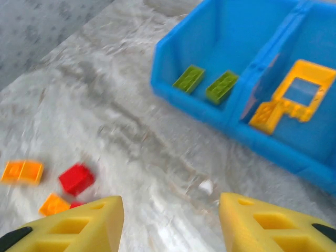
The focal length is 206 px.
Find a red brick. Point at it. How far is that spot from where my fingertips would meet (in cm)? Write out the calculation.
Where the fingertips would meet: at (170, 203), depth ~ 9.3 cm
Red brick: at (77, 178), depth ~ 31.3 cm
Forward = object depth - fingertip depth = 31.3 - 9.3 = 22.0 cm
Right of the fingertips ~ -14.1 cm
Down from the fingertips ~ 4.5 cm
Straight-line distance = sqrt(forward**2 + right**2 + down**2) = sqrt(22.0**2 + (-14.1)**2 + 4.5**2) = 26.5 cm
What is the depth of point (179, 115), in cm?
38.1
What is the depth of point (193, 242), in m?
0.276
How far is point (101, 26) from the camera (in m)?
0.567
